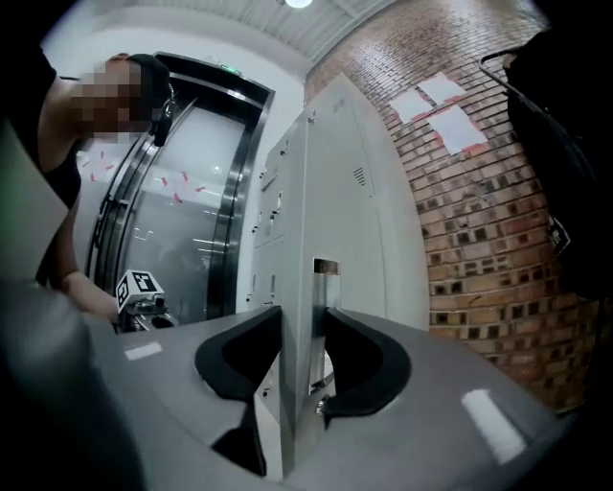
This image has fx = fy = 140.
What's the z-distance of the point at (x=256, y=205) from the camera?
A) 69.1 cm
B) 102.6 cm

B

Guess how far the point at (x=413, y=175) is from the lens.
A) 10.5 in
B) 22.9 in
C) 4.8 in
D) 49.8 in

B

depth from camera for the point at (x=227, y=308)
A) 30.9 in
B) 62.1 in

A

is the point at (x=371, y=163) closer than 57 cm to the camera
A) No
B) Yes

B

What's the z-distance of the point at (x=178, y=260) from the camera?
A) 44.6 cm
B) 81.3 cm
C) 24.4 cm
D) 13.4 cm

B

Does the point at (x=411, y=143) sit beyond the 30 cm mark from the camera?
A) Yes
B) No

A

